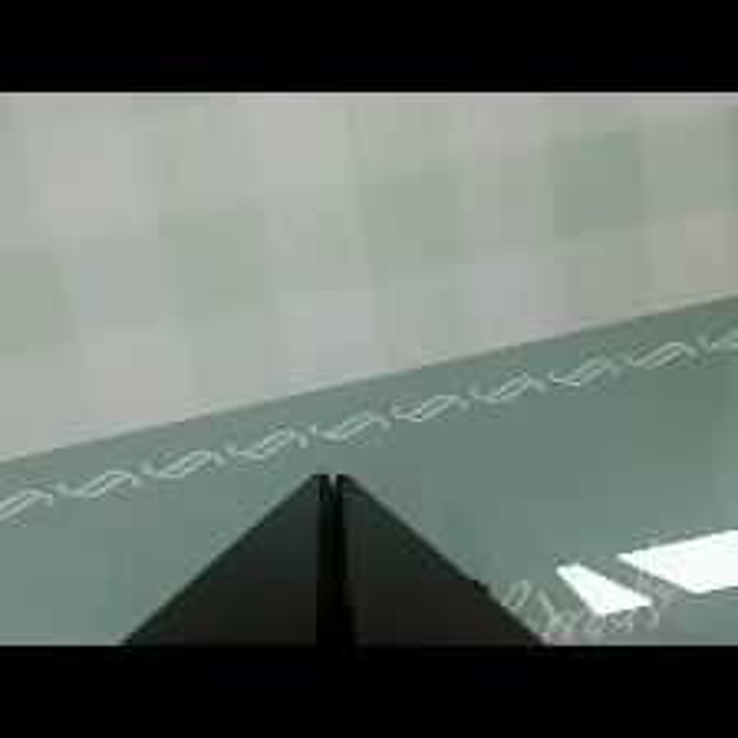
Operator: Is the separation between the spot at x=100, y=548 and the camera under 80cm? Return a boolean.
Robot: True
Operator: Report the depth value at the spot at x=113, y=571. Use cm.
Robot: Approximately 33.4cm
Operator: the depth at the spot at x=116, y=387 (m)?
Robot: Approximately 0.318m
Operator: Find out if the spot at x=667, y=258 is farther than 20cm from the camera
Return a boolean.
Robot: True
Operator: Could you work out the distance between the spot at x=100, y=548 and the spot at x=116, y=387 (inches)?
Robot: Approximately 2.8in
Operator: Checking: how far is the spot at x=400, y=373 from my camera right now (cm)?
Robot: Approximately 33.4cm
